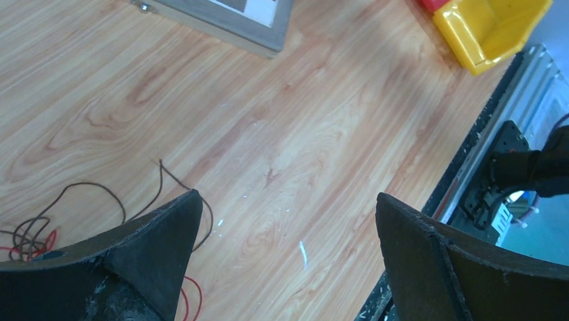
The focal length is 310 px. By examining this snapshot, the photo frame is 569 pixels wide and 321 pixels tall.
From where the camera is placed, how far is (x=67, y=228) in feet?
0.90

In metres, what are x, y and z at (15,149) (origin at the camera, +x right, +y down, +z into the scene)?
(-0.232, -0.009, 0.265)

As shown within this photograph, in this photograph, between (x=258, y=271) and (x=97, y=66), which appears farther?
(x=258, y=271)

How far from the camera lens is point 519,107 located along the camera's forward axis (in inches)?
21.76

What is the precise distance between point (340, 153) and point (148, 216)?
0.31m

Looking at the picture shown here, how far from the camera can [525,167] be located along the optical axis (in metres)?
0.44

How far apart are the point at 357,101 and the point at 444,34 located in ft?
0.68

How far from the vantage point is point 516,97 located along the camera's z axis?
0.55 m

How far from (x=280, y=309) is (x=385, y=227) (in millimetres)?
259

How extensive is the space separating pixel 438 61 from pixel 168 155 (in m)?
0.43

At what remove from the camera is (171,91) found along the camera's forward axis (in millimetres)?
320

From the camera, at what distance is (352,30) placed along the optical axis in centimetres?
42.0

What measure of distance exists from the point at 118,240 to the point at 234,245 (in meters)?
0.25

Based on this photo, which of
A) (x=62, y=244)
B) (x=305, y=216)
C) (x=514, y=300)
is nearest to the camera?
(x=514, y=300)

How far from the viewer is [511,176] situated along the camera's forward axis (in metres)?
0.46

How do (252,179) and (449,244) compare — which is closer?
(449,244)

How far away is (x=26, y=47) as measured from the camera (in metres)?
0.28

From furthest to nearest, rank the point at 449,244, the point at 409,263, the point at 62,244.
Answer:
the point at 62,244, the point at 409,263, the point at 449,244

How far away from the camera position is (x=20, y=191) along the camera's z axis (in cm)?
26.4

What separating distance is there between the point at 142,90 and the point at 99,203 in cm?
11.7

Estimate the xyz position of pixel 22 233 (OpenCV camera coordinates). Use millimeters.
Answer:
(-223, 62, 261)

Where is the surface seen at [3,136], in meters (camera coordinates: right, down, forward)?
(-0.240, -0.021, 0.263)

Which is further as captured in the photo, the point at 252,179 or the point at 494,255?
the point at 252,179
